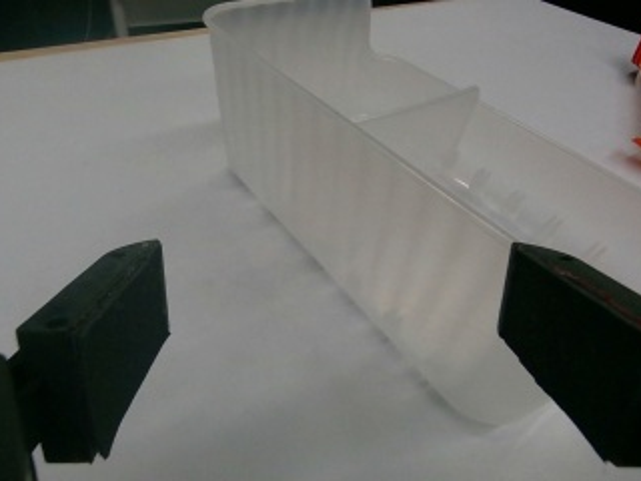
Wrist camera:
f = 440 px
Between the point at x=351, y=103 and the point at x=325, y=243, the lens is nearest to the point at x=325, y=243.
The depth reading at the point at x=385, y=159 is 146 mm.
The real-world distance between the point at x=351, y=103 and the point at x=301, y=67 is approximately 60 mm.
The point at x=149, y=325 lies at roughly 85 mm from the camera.
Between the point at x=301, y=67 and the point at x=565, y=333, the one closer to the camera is the point at x=565, y=333.
